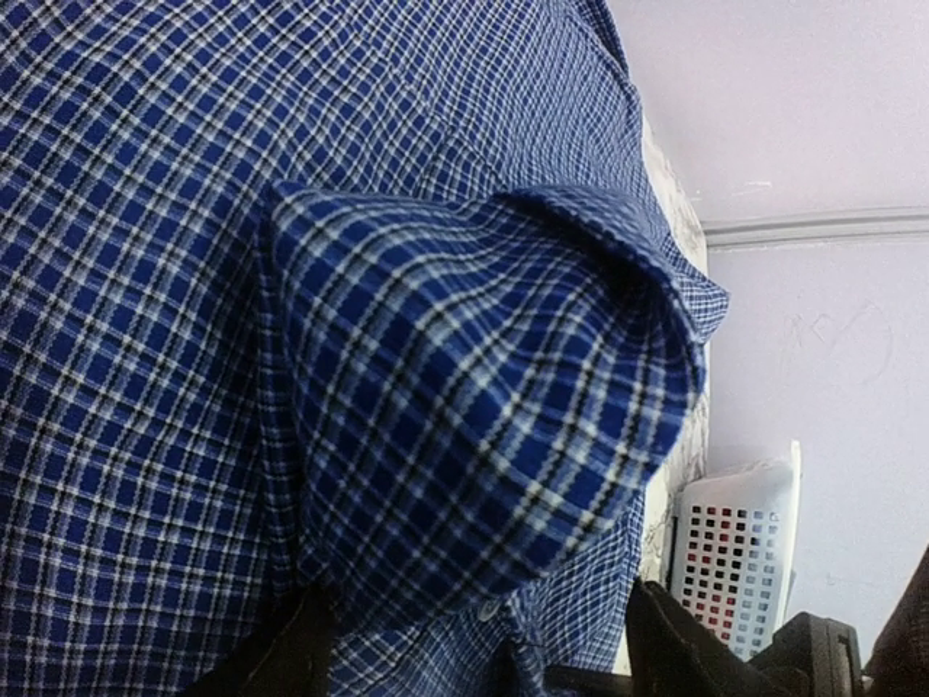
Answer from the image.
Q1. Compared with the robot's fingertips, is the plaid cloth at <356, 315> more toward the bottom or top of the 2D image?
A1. The plaid cloth at <356, 315> is nearer the top of the 2D image than the robot's fingertips.

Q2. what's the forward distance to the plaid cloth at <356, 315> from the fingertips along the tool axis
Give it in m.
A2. About 0.007 m along the axis.

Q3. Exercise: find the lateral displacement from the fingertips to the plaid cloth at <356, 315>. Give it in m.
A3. Roughly 0.019 m left for the plaid cloth at <356, 315>.

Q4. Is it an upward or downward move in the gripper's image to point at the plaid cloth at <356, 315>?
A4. Up, toward the plaid cloth at <356, 315>.

